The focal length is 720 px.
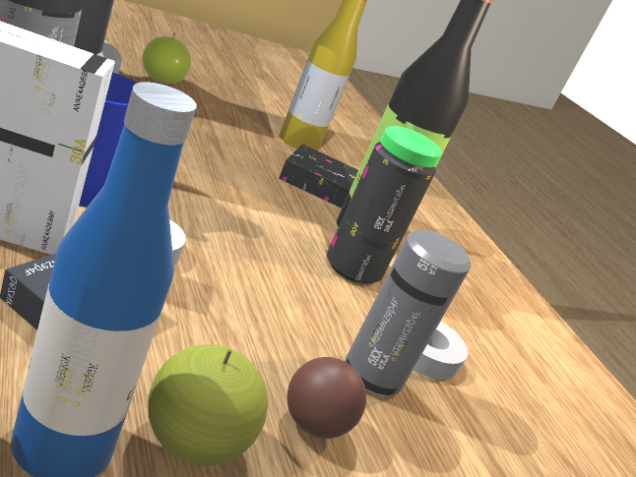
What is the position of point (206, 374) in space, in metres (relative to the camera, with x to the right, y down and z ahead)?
(-0.067, 0.081, 0.429)

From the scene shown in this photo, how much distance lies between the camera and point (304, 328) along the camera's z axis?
0.63 meters

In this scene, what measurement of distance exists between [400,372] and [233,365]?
0.18 m

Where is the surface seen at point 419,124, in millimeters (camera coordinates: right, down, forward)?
(105, -117, 737)

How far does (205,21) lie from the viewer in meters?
1.36

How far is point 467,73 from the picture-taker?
733 mm

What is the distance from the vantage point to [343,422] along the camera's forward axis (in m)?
0.49

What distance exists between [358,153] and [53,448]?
0.73 meters

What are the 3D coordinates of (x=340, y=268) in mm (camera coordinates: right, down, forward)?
(22, 31, 723)

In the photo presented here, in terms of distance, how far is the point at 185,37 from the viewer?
1.23m

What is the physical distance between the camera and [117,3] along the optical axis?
4.133ft

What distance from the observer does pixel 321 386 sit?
490mm

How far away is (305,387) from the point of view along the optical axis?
493mm

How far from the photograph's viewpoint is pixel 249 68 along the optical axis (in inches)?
48.01
